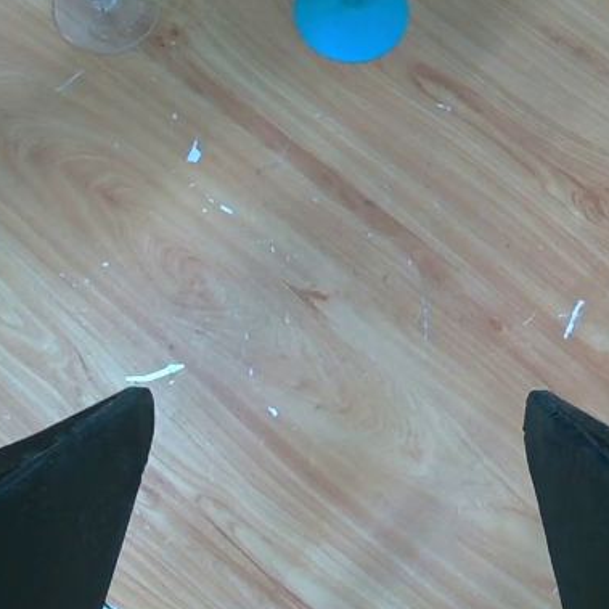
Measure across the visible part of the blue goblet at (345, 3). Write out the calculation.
Real size ~ 7.2 cm
Opposite edges: (296, 3), (407, 3)
Size in the image = 407 - 296 = 111 px
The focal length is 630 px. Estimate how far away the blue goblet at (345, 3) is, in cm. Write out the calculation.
Depth = focal length * real size / size in the image = 630 * 7.2 / 111 = 40.9 cm
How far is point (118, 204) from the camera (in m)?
0.378
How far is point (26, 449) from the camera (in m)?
0.103
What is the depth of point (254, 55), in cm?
39.9
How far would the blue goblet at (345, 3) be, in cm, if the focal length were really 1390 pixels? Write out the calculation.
Depth = focal length * real size / size in the image = 1390 * 7.2 / 111 = 90.2 cm
